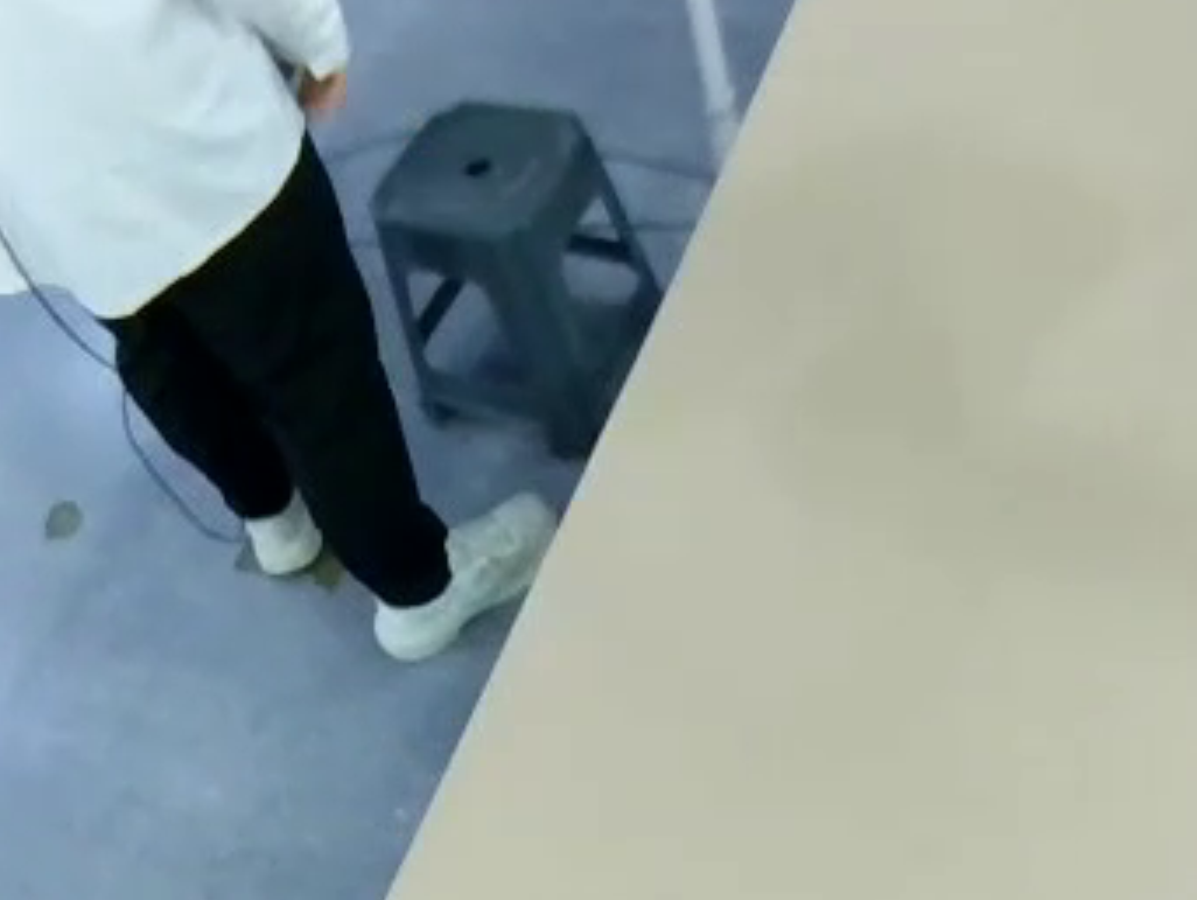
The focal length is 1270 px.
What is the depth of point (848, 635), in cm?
67.2
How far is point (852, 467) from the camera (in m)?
0.724
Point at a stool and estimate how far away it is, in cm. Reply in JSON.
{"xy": [484, 201], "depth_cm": 162.8}
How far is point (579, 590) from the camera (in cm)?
73.8
